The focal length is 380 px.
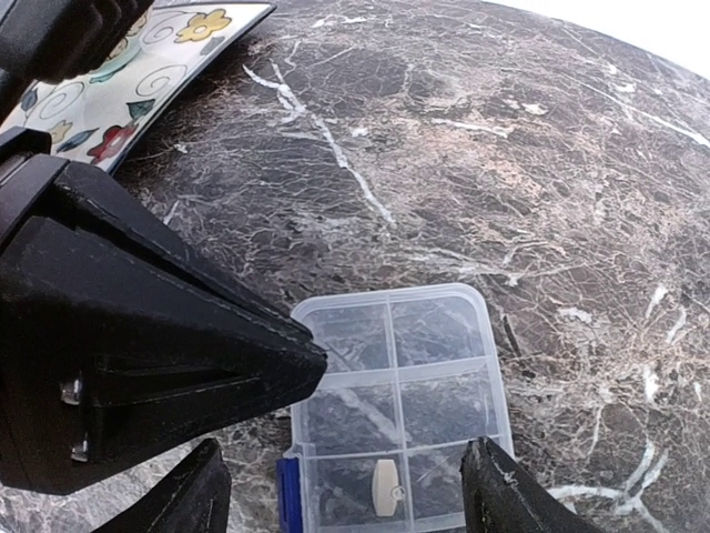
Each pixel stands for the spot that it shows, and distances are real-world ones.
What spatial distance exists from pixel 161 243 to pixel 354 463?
0.09 m

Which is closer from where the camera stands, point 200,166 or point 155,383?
point 155,383

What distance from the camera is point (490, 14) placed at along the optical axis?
261 millimetres

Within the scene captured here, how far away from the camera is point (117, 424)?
74 millimetres

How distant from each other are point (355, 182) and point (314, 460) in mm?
120

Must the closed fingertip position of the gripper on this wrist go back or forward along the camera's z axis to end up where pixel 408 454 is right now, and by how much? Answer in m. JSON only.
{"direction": "forward", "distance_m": 0.023}

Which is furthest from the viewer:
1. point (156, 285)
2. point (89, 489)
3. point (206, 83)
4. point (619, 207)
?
point (206, 83)

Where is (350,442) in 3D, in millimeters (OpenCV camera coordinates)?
(2, 59, 120)

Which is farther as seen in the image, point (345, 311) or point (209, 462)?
point (345, 311)

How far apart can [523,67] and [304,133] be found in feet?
0.53

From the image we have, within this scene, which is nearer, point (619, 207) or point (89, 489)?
point (89, 489)

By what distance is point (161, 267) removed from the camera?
0.08m

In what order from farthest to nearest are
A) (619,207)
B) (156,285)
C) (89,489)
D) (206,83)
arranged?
(206,83), (619,207), (89,489), (156,285)

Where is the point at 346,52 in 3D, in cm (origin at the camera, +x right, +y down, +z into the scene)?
(0.1, -14.7, 23.3)

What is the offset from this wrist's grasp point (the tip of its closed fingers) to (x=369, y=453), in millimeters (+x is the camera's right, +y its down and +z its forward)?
(8, 11, 24)

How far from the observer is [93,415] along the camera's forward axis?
6.9 centimetres

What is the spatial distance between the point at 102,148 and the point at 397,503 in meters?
0.23

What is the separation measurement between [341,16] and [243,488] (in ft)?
1.05

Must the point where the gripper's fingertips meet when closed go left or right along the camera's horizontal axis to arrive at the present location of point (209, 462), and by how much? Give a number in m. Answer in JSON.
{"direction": "left", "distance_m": 0.035}

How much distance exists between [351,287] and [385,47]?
0.18m

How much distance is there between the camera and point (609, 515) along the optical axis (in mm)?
95

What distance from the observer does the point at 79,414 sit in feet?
0.18

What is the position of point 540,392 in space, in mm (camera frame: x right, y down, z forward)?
(72, 46, 122)

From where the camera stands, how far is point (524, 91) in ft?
0.67

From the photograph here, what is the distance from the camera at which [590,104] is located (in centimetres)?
19.9

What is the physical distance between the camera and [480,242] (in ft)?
0.51

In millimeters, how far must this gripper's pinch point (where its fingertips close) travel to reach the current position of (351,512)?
32
